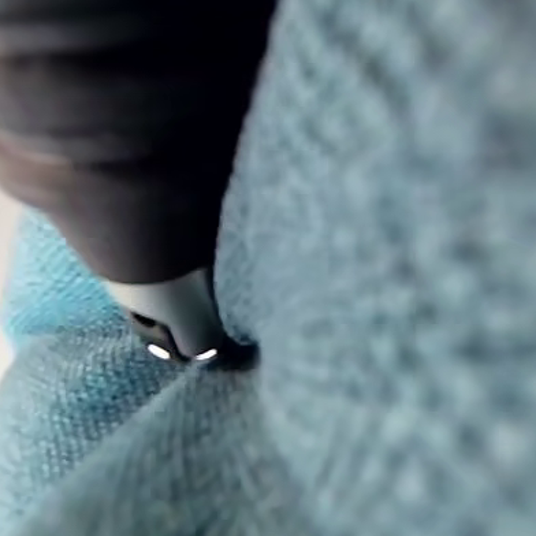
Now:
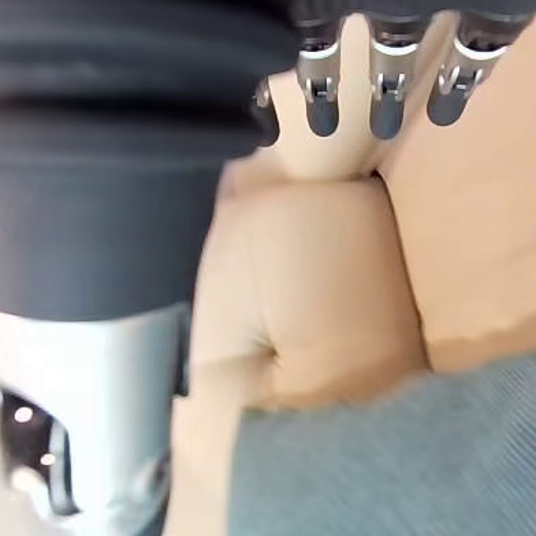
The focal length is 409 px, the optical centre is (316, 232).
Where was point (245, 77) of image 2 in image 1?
on the gripper
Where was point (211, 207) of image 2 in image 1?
on the gripper
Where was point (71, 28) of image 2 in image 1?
moved
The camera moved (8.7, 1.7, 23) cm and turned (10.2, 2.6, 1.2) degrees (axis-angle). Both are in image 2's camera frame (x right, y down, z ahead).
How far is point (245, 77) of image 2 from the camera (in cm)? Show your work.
Same point in image 1: it moves with the camera, so can't triangulate
Depth ≈ 6.4 cm
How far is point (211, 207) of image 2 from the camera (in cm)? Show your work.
Same point in image 1: it moves with the camera, so can't triangulate
Depth ≈ 7.0 cm
